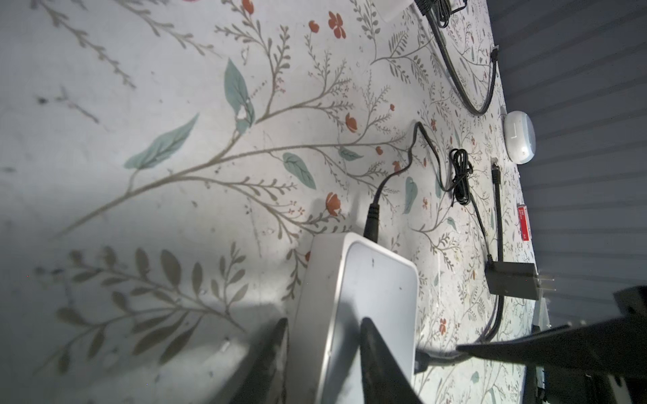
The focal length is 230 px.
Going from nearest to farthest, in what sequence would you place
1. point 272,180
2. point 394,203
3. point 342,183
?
point 272,180 < point 342,183 < point 394,203

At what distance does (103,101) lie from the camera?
6.8cm

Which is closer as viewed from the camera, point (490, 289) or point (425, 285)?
point (425, 285)

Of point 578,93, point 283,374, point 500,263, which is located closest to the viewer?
point 283,374

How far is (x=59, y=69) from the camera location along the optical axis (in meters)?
0.06

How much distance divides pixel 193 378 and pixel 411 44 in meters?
0.28

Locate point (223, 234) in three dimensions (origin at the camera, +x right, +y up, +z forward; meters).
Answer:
(-0.038, -0.011, 0.086)

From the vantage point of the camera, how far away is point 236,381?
84mm

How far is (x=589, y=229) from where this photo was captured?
530mm

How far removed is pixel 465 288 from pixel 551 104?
553mm

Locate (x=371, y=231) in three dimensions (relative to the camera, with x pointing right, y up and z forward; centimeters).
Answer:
(2.6, -1.5, 12.5)

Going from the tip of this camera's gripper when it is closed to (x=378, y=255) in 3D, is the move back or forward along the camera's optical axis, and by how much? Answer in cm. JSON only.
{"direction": "forward", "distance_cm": 2.0}

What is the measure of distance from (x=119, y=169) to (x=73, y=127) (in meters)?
0.01

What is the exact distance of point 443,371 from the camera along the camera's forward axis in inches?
7.57

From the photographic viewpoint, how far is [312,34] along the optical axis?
131 mm

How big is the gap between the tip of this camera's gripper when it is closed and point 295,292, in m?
0.02

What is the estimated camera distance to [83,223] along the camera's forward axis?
0.06 metres

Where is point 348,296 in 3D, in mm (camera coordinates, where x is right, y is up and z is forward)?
(11, -37, 96)

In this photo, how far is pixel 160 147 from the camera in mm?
76

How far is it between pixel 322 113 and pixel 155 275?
0.10 meters

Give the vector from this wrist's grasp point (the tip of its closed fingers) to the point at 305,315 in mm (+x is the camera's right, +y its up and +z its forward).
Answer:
(-7, 5, 3)

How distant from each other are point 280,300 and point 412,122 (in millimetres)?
181

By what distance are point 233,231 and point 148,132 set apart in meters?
0.04

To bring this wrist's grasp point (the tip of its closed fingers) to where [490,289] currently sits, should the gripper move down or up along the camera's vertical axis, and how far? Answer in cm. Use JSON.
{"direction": "down", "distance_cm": 5.7}

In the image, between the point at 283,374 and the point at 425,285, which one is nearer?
the point at 283,374

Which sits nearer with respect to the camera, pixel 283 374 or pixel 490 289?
pixel 283 374

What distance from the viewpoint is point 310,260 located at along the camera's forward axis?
0.11 meters
